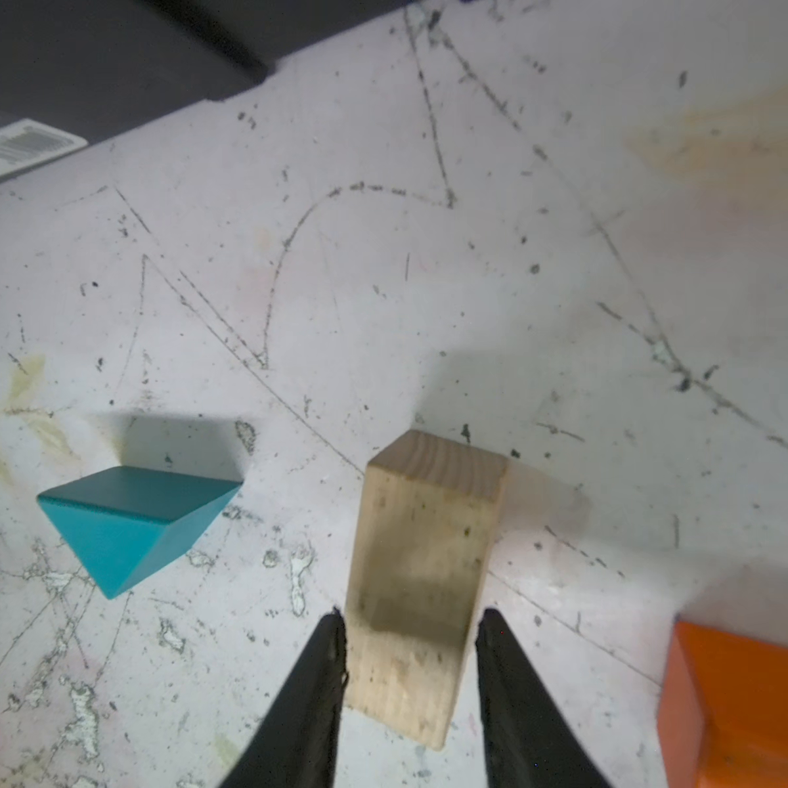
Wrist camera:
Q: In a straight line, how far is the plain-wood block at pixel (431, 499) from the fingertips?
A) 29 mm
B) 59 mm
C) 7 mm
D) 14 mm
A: A) 29 mm
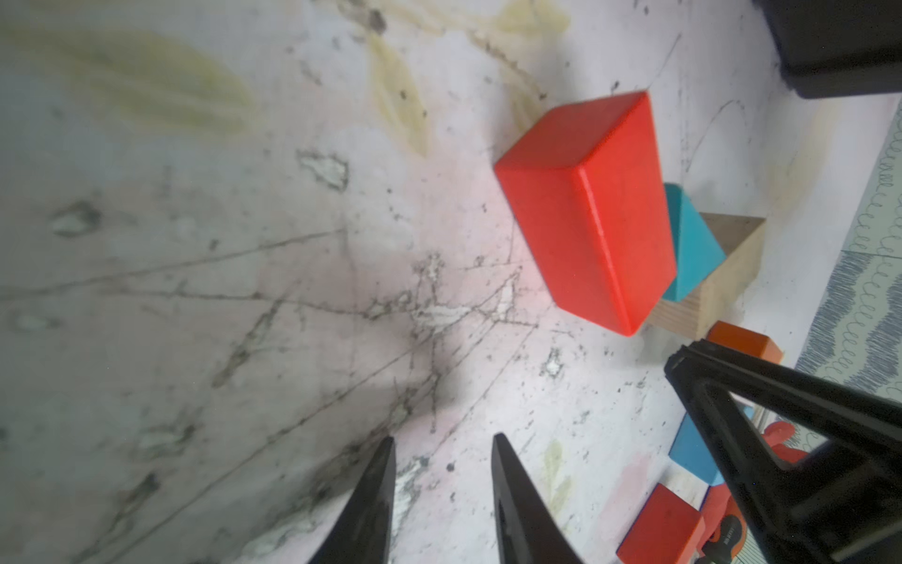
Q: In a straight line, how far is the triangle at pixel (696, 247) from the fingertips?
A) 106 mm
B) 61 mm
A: A) 106 mm
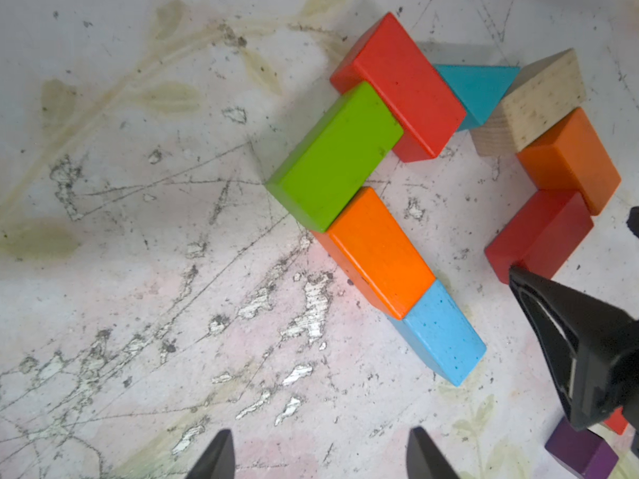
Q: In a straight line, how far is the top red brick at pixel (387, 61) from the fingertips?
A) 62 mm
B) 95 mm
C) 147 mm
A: C) 147 mm
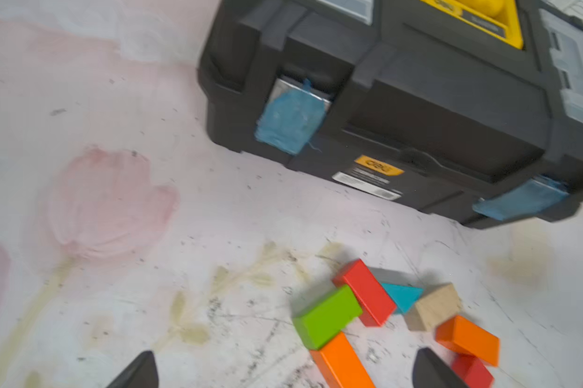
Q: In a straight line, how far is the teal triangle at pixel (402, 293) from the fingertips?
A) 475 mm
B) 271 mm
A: B) 271 mm
